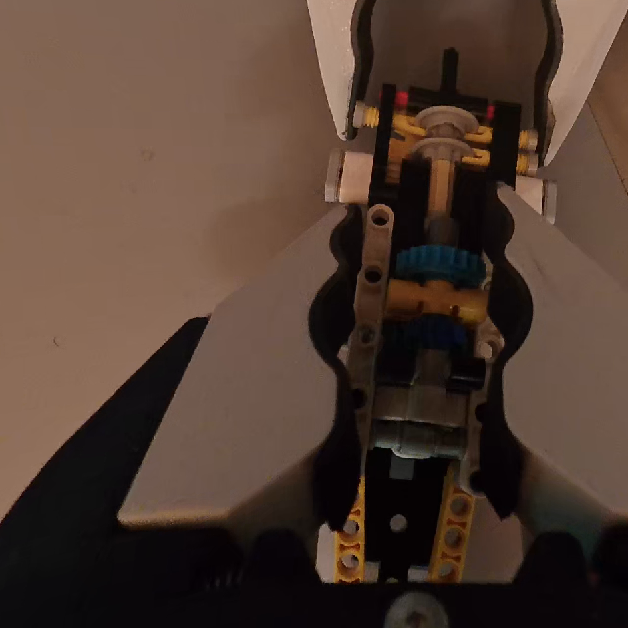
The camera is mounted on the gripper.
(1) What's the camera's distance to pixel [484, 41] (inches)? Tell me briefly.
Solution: From where the picture was taken, pixel [484, 41] is about 6.8 in away.
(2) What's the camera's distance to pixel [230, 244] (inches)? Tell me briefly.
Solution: From where the picture was taken, pixel [230, 244] is about 7.3 in away.
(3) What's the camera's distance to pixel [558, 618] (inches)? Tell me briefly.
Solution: From where the picture was taken, pixel [558, 618] is about 2.0 in away.
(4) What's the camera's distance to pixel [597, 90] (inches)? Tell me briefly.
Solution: From where the picture was taken, pixel [597, 90] is about 8.5 in away.
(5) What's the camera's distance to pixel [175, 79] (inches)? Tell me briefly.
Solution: From where the picture was taken, pixel [175, 79] is about 7.4 in away.
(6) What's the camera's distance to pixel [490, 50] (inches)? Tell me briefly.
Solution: From where the picture was taken, pixel [490, 50] is about 6.8 in away.
